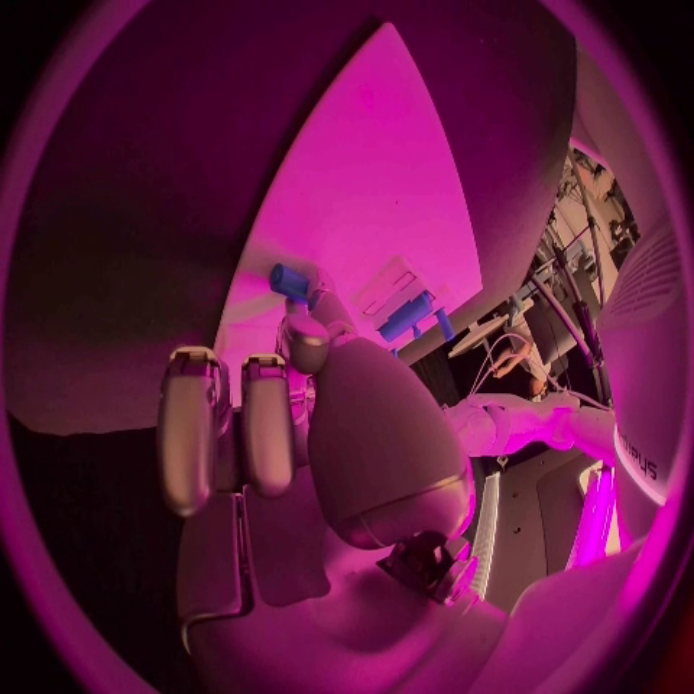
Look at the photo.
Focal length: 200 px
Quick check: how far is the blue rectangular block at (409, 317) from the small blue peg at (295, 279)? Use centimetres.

12.2

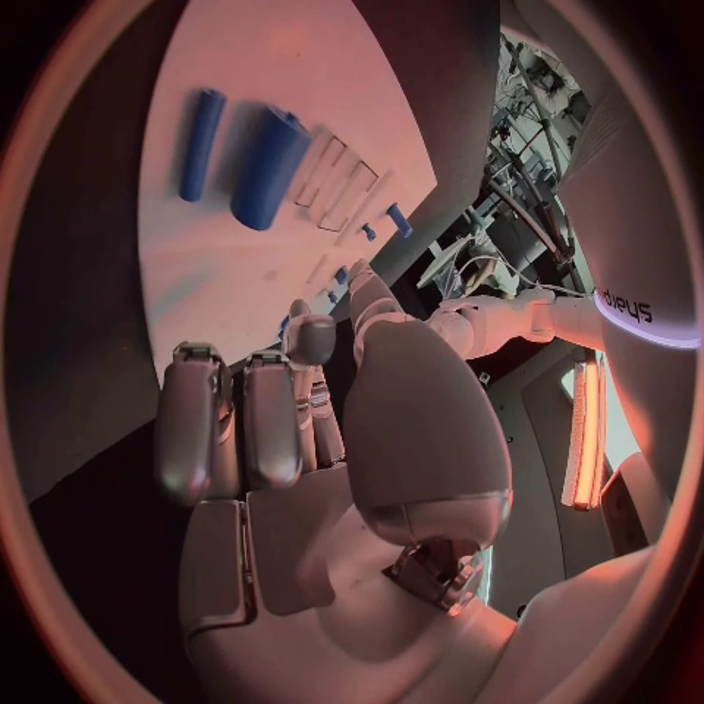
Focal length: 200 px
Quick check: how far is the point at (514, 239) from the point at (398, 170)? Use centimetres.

150.5

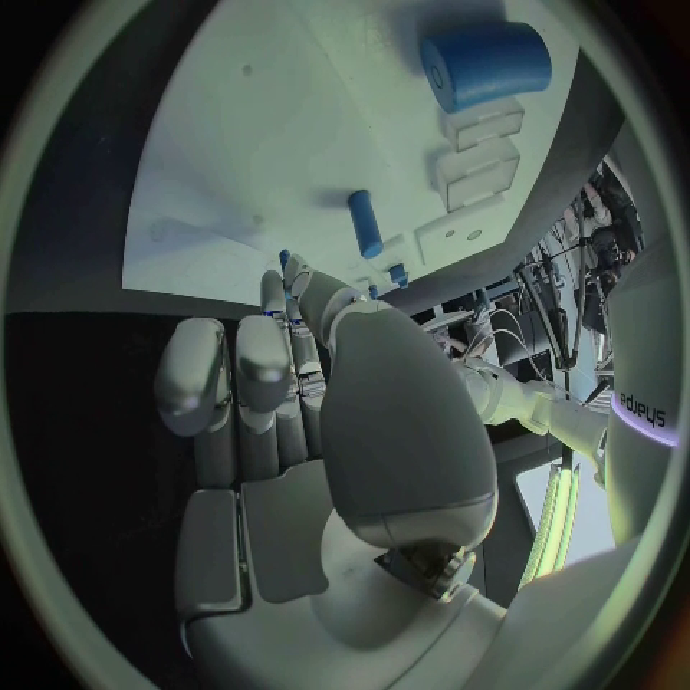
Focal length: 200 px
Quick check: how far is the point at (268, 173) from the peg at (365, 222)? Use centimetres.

6.9

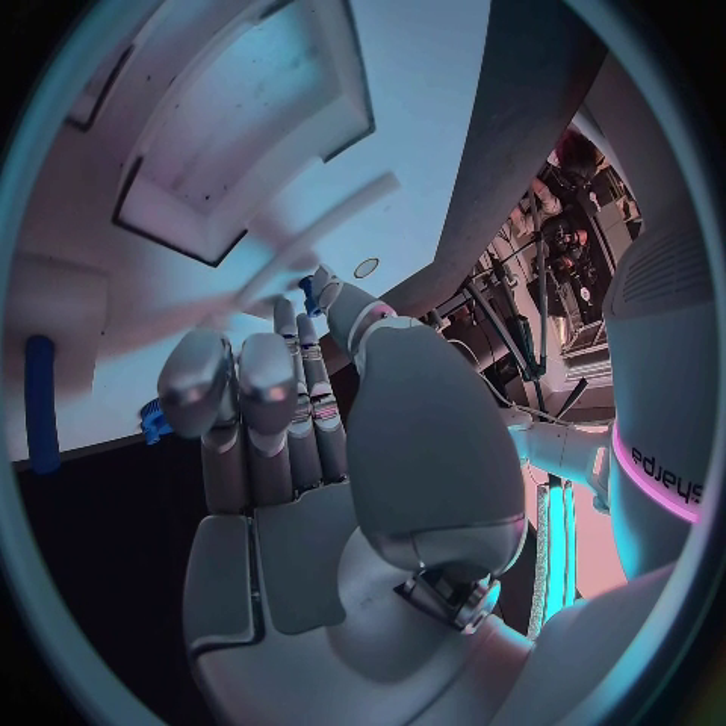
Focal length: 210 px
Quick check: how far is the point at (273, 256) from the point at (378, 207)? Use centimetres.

6.5

